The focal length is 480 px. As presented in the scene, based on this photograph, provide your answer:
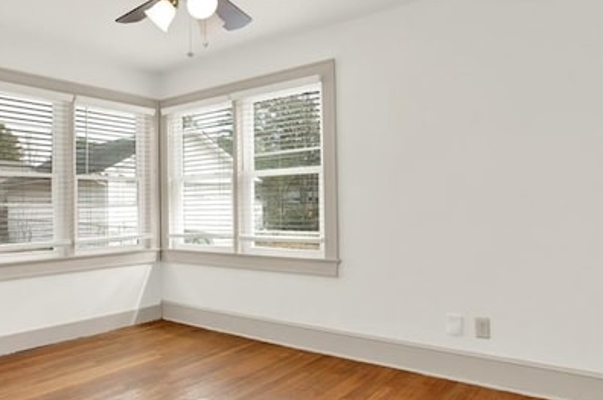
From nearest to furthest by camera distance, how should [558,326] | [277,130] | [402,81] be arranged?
[558,326]
[402,81]
[277,130]

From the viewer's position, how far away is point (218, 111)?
4.59 metres

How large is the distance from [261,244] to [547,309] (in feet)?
7.31

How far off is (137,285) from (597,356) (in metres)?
3.70

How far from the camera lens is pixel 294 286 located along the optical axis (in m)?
4.01

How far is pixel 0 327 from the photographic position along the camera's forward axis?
351 centimetres

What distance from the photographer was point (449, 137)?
133 inches

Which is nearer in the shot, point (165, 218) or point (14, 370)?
point (14, 370)

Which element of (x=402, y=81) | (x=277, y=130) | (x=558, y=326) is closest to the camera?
(x=558, y=326)

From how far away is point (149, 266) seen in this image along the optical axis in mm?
4783

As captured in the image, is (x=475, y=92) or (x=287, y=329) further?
(x=287, y=329)

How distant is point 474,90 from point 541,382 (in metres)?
1.83

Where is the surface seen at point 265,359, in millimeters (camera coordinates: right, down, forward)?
(-280, 1213, 3619)

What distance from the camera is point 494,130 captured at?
3239 millimetres

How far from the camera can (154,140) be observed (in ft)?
16.0

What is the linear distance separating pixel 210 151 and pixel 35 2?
1962 millimetres

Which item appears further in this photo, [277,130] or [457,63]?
[277,130]

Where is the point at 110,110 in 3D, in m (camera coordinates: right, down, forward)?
(-1.83, -0.86, 4.46)

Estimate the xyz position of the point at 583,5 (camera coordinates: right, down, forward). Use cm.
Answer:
(157, -109, 301)

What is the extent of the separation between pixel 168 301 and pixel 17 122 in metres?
2.23

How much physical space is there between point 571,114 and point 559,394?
1618mm

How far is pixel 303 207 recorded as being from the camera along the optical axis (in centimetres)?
404

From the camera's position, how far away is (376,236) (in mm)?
3637
